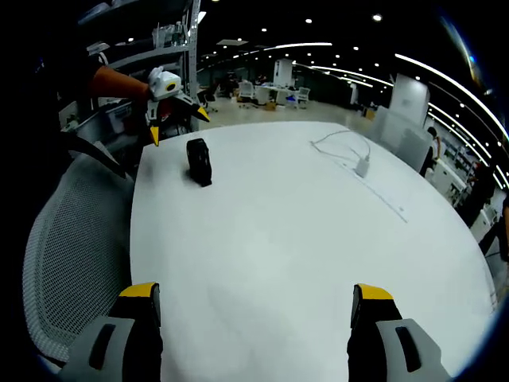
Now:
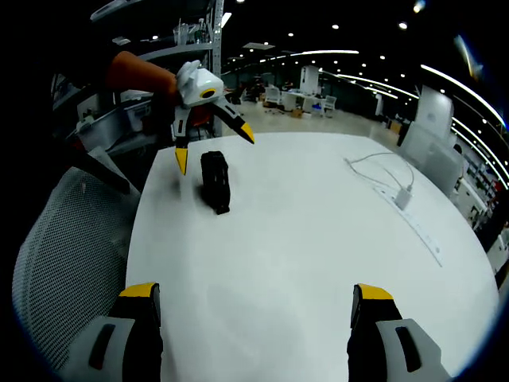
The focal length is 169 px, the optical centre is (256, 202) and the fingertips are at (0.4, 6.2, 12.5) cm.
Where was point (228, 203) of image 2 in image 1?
[211, 177]
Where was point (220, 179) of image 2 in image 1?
[203, 158]
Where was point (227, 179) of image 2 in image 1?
[208, 158]
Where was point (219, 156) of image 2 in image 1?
[202, 141]
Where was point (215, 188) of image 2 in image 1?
[199, 168]
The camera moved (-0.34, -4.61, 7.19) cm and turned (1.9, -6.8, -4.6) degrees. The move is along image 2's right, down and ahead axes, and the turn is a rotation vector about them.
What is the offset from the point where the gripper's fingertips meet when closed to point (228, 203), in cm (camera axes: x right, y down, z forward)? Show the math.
Same point in image 1: (211, 177)
Lens distortion: too large to triangulate
Estimated depth ≈ 29.0 cm
Right of the camera = (x − centre x) × depth ÷ focal length = (228 − 256) × 29.0 ÷ 169 = -4.8 cm
Down from the camera = (y − centre y) × depth ÷ focal length = (203 − 202) × 29.0 ÷ 169 = 0.2 cm
From the fingertips = (right, down, depth) − fingertips = (-4.8, 0.2, 29.0) − (0.4, 6.2, 12.5) = (-5.2, -6.0, 16.5) cm
Between the fingers? no
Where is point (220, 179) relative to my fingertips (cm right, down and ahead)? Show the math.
Same point in image 1: (203, 158)
Lens distortion: too large to triangulate
Estimated depth ≈ 28.6 cm
Right of the camera ≈ -6.3 cm
Down from the camera ≈ -4.0 cm
From the fingertips = (right, down, depth) − fingertips = (-6.3, -4.0, 28.6) − (0.4, 6.2, 12.5) = (-6.7, -10.2, 16.1) cm
Between the fingers? no
